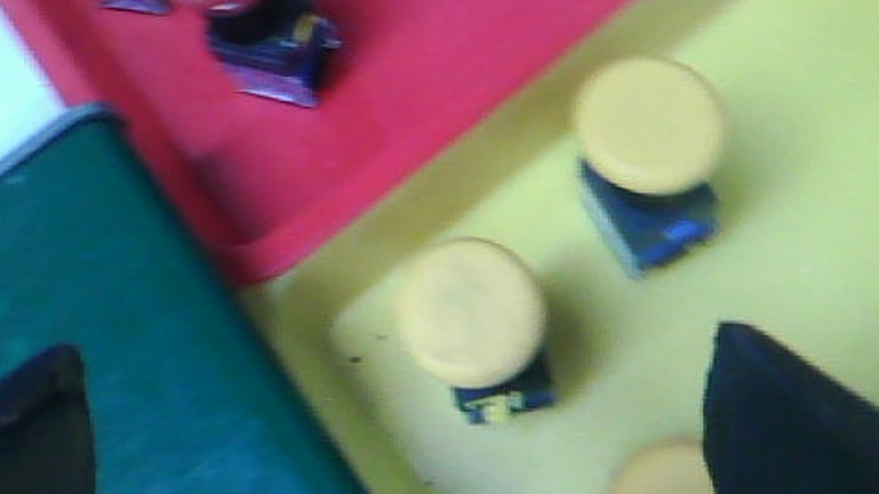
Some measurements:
the yellow tray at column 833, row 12 approach depth from fingertips = 22.2 centimetres
required vertical end effector shift to the yellow tray, wrist frame = up 0.4 centimetres
the yellow button at column 649, row 120 left or right of hand = right
the yellow tray sideways distance from gripper = right 15.0 centimetres
